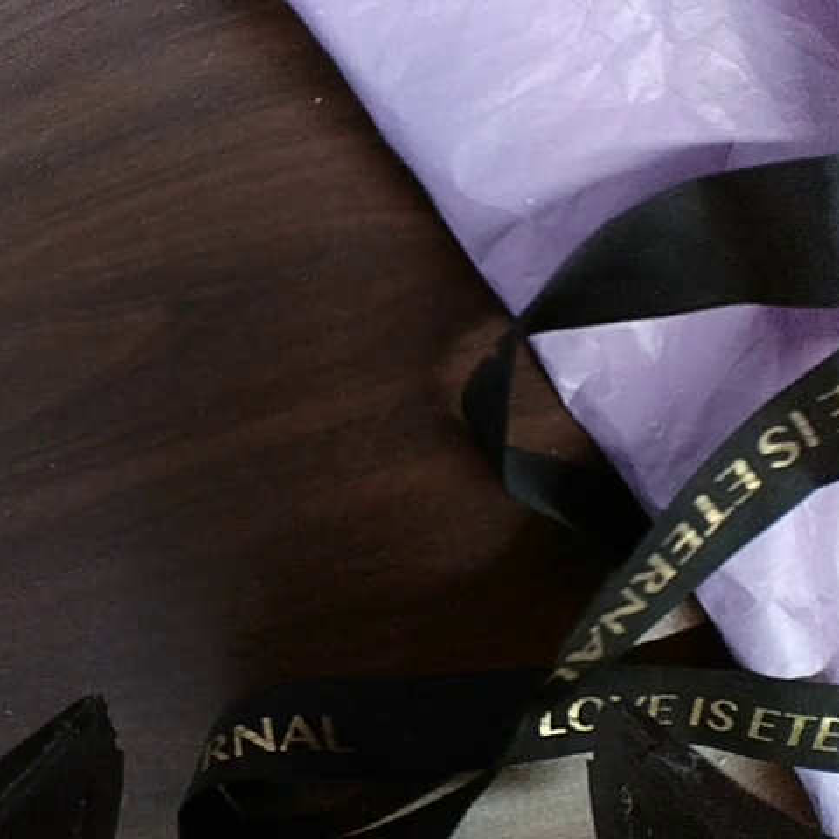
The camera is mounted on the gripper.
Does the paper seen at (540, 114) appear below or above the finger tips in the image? above
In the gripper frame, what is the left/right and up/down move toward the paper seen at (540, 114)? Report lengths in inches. 1.6 to the right, then 4.1 up
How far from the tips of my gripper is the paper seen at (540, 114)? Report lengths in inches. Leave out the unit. 5.1
